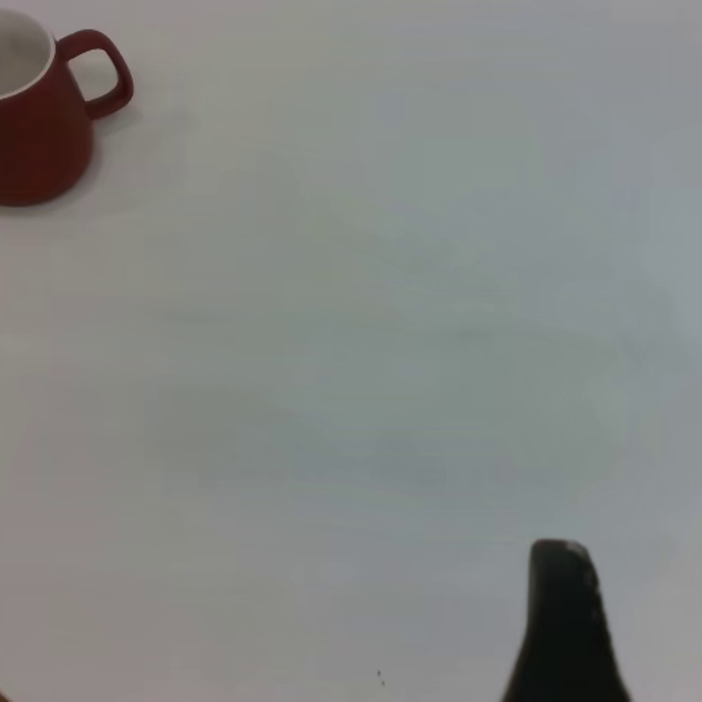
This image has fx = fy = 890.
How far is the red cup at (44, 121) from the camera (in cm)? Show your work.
Physical size ≈ 10.0 cm
Opposite edges: (44, 29), (44, 199)
Size in the image = 199 - 29 = 170 px
Distance = focal length · physical size / size in the image = 890 · 10.0 / 170 = 52.4 cm
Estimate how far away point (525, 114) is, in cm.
64.0
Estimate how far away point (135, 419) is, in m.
0.498
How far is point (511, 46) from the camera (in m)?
0.675
